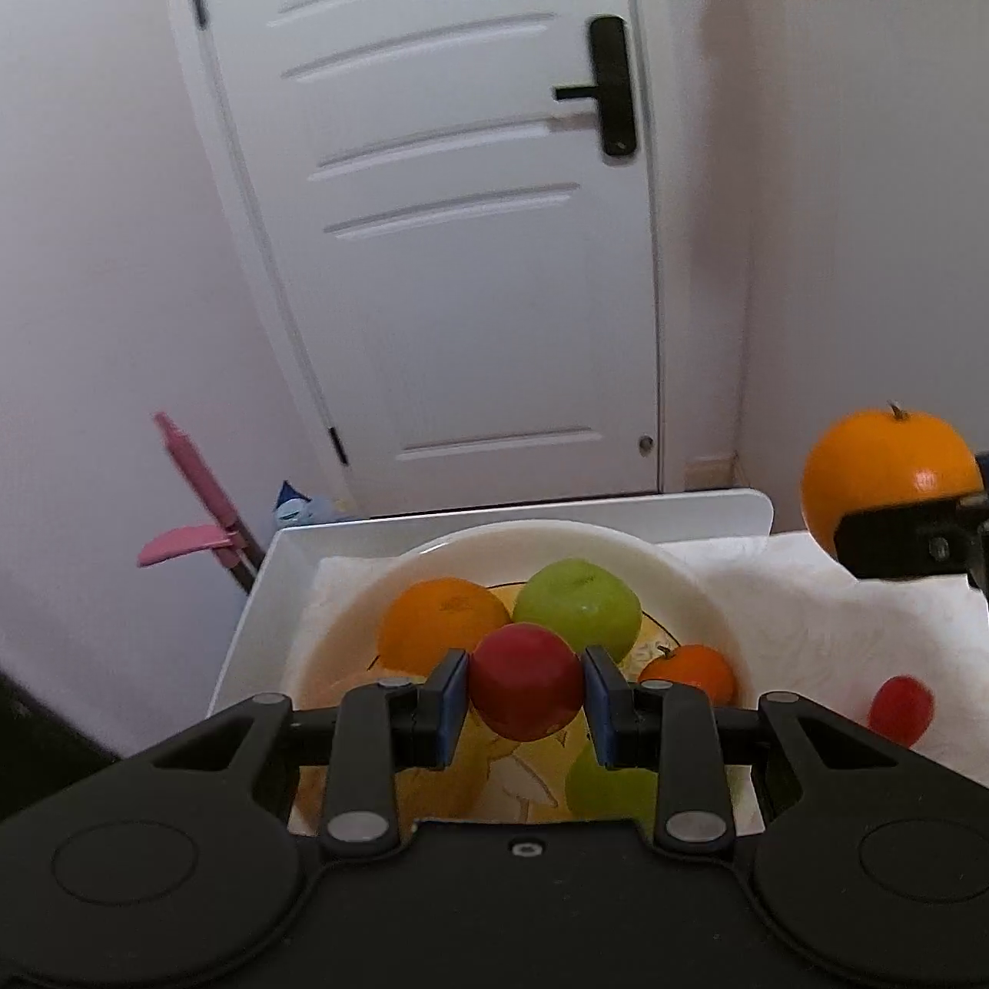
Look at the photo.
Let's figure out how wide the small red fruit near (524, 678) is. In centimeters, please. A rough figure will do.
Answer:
roughly 3 centimeters
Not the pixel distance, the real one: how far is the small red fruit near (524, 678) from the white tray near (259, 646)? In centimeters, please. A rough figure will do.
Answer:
roughly 18 centimeters
